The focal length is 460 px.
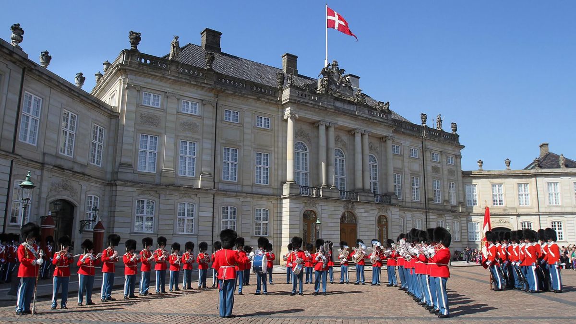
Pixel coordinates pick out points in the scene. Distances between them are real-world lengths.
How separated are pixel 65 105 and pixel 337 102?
21130 millimetres

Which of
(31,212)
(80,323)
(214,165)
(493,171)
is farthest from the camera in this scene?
(493,171)

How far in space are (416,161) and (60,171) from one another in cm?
3283

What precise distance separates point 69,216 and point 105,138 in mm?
5508

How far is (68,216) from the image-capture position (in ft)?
81.2

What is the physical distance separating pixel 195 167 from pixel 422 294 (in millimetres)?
20220

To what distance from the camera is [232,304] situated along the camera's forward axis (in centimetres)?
1139

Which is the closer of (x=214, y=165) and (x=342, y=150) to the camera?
(x=214, y=165)

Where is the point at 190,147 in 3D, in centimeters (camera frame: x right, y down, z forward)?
(-655, -100, 3086)

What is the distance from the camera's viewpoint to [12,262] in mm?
17891

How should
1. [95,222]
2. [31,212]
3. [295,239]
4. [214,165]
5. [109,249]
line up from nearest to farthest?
[109,249] < [295,239] < [31,212] < [95,222] < [214,165]

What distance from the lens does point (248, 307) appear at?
516 inches

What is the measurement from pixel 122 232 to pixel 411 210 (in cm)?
2741

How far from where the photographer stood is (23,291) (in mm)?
11594

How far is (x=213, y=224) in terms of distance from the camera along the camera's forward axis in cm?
3095

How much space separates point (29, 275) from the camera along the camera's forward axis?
11.7 metres

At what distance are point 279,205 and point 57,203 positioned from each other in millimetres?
15306

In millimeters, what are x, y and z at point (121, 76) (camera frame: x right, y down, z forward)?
(-10385, -5335, 28719)

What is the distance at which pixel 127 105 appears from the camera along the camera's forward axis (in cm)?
2859

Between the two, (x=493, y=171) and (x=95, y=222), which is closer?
(x=95, y=222)

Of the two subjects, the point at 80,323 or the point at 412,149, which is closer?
the point at 80,323

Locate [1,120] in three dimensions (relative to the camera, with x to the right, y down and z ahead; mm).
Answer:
(-12625, -1841, 20281)

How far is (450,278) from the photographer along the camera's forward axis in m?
24.1
